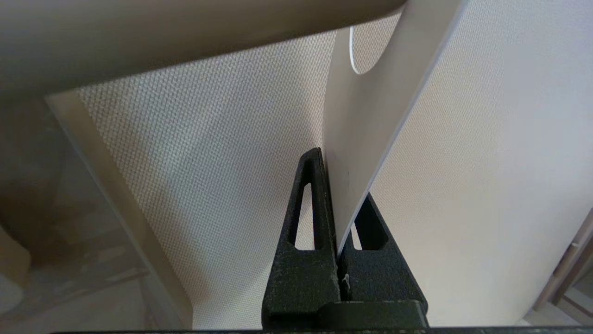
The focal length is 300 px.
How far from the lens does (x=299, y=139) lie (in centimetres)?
14.6

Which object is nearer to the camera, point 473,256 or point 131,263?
point 131,263

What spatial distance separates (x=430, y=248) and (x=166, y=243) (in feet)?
0.812

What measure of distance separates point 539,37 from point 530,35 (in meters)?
0.013

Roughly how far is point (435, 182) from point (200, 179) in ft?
0.613

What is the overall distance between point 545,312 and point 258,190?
3.516ft

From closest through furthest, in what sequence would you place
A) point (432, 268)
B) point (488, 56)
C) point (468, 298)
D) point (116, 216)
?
point (116, 216)
point (488, 56)
point (432, 268)
point (468, 298)

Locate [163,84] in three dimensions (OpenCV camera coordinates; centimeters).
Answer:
(-4.5, -3.0, 10.4)

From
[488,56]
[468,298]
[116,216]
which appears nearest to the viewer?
[116,216]

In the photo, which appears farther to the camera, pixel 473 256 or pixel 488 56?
pixel 473 256

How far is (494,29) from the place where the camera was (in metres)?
0.189

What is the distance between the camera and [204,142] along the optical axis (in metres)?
0.123

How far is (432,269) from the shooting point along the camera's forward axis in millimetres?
316

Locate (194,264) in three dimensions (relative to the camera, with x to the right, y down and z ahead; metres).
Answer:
(-0.050, 0.047, 0.150)

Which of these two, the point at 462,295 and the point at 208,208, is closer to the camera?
the point at 208,208

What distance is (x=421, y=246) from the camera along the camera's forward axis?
27.7 cm

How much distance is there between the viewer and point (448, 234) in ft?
0.970

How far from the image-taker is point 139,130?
0.356ft

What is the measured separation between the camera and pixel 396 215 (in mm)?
230

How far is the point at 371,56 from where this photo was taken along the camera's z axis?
0.134 m

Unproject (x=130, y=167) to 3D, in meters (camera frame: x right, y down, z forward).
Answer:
(-0.062, -0.001, 0.113)

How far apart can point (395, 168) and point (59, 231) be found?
0.585 feet
